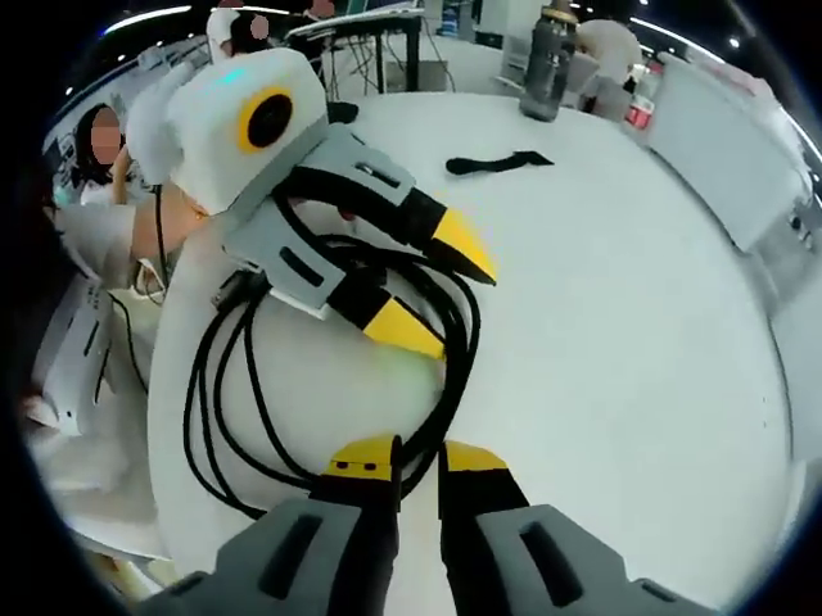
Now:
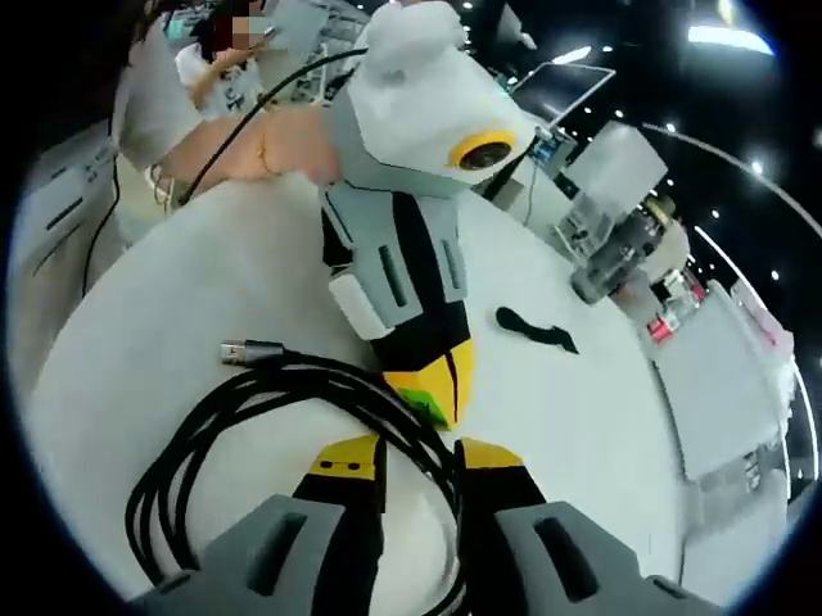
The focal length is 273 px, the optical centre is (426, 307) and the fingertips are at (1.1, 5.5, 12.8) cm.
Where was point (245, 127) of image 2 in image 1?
[162, 201]
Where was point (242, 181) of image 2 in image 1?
[196, 231]
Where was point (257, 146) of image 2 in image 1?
[186, 206]
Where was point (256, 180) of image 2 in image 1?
[204, 224]
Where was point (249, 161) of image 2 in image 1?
[190, 217]
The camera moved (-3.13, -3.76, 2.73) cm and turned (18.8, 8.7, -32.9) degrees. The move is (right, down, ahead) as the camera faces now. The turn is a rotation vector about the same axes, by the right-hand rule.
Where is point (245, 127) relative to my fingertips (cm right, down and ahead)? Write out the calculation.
In image 1: (162, 201)
Lens distortion: too large to triangulate
Estimated depth ~ 14.7 cm
Right of the camera ~ -14.7 cm
Down from the camera ~ -14.7 cm
Offset = (right, down, depth) - fingertips = (-14.7, -14.7, 14.7) - (1.1, 5.5, 12.8) = (-15.8, -20.2, 1.9) cm
Between the fingers? no
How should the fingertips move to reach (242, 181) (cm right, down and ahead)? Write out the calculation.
In image 1: (196, 231)
Lens distortion: too large to triangulate
Estimated depth ~ 18.0 cm
Right of the camera ~ -16.3 cm
Down from the camera ~ -11.2 cm
Offset = (right, down, depth) - fingertips = (-16.3, -11.2, 18.0) - (1.1, 5.5, 12.8) = (-17.4, -16.7, 5.2) cm
Between the fingers? no
